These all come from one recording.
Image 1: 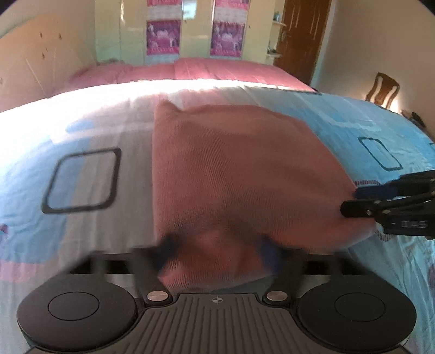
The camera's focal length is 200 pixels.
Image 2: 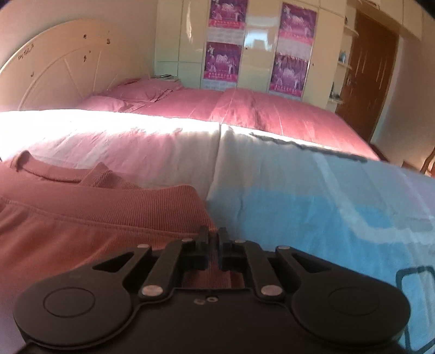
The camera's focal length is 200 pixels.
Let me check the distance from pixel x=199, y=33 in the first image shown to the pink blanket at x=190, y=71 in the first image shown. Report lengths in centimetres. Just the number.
109.1
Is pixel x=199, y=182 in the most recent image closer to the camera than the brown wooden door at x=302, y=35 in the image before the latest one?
Yes
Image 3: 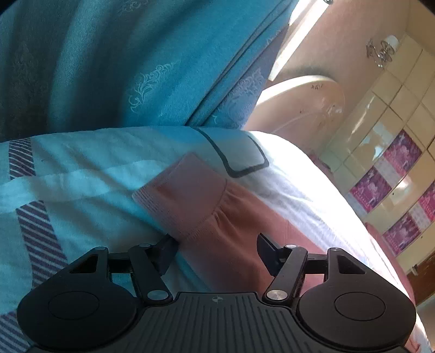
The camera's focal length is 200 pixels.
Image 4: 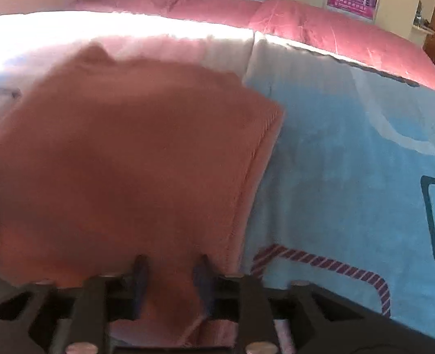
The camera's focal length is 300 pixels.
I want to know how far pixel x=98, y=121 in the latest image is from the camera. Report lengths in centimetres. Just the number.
18.3
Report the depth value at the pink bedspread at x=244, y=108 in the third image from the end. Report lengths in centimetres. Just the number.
106.0
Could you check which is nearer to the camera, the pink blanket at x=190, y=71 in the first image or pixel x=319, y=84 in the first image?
pink blanket at x=190, y=71 in the first image
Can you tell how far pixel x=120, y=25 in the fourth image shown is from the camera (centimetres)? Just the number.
43.9
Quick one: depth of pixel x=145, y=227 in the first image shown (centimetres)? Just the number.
20.2
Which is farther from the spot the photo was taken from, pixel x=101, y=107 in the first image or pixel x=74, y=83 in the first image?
pixel x=74, y=83 in the first image
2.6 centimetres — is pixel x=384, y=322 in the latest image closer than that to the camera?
No
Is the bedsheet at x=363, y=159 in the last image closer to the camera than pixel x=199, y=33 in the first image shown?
Yes
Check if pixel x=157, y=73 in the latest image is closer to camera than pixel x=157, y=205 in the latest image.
No
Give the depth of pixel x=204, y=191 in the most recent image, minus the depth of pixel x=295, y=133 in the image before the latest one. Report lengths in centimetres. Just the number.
-85.2
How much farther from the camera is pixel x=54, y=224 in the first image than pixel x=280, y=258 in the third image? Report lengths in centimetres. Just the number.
7.5
